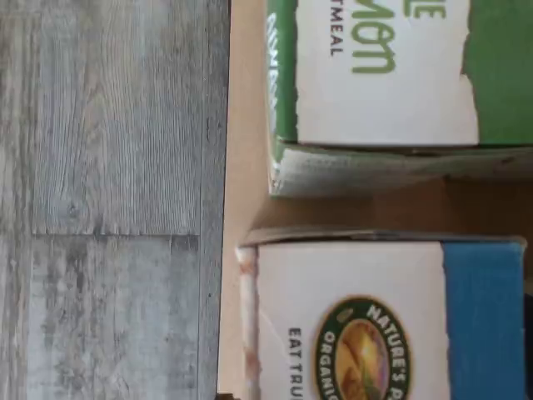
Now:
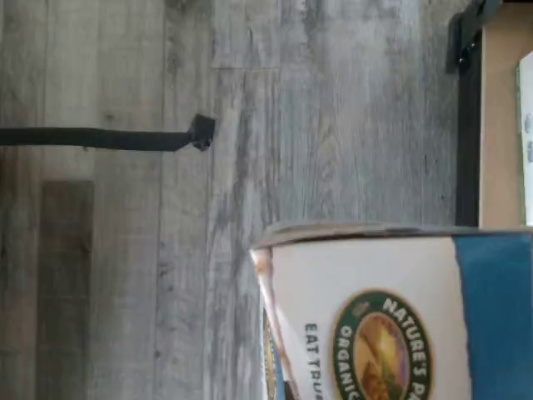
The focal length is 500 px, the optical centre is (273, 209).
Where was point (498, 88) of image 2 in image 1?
[245, 28]
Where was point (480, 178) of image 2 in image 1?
[225, 137]
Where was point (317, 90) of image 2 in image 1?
[84, 39]
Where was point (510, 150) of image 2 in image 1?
[258, 103]
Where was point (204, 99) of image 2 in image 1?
out of view
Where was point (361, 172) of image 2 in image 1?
[133, 137]
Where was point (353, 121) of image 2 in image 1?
[125, 77]
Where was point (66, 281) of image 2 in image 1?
out of view
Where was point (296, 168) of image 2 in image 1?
[56, 132]
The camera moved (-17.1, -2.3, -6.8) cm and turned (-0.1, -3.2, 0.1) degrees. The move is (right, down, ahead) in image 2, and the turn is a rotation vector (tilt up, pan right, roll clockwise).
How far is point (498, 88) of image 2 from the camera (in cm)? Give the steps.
Match in image 1: (245, 28)
Lens distortion: small
With the camera's turn undone = (245, 28) rotated by (0.1, 3.2, -0.1) degrees = (273, 27)
Parallax in x = 273 - 498 = -225 px
Pixels from centre = 273 - 273 = 0 px
Depth = (focal length * move right - pixels from centre * move ahead) / parallax = (500 * (-17.1) - 0 * (-6.8)) / (-225) = (-8550 - 0) / (-225) = -8550 / (-225) = 38.0 cm
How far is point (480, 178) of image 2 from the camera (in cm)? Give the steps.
Match in image 1: (225, 137)
Lens distortion: small
With the camera's turn undone = (225, 137) rotated by (0.1, 3.2, -0.1) degrees = (253, 136)
Parallax in x = 253 - 480 = -227 px
Pixels from centre = 253 - 273 = -20 px
Depth = (focal length * move right - pixels from centre * move ahead) / parallax = (500 * (-17.1) - (-20) * (-6.8)) / (-227) = (-8550 - 136) / (-227) = -8686 / (-227) = 38.3 cm
